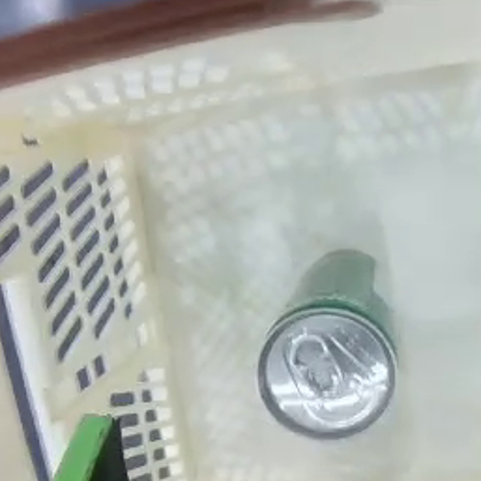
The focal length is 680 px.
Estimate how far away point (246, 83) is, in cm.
28.7
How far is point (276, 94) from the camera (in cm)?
35.2
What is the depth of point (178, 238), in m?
0.378
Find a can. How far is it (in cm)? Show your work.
Location: (328, 358)
Endpoints: (264, 343), (393, 343)
Apparent size = 393 − 264 = 129 px
Real size ≈ 4.6 cm
Distance from the camera = focal length × real size ÷ apparent size = 680 × 4.6 ÷ 129 = 24.2 cm
